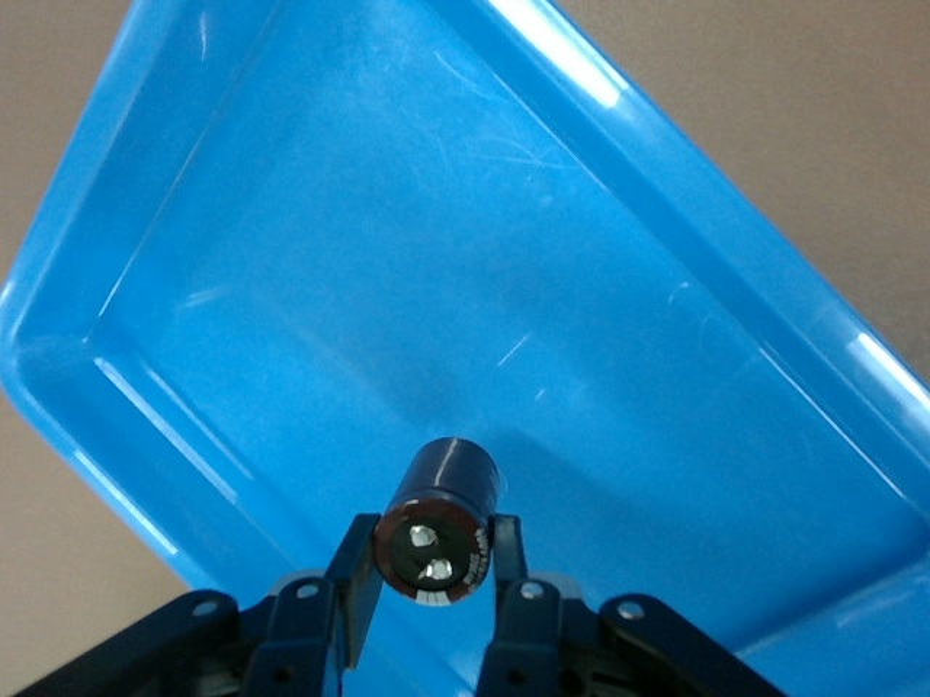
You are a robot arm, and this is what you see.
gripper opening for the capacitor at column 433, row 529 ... 1.1 inches
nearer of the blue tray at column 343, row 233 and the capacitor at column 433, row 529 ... the capacitor
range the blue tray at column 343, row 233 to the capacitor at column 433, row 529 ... 4.7 inches
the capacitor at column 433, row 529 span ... 1.9 inches
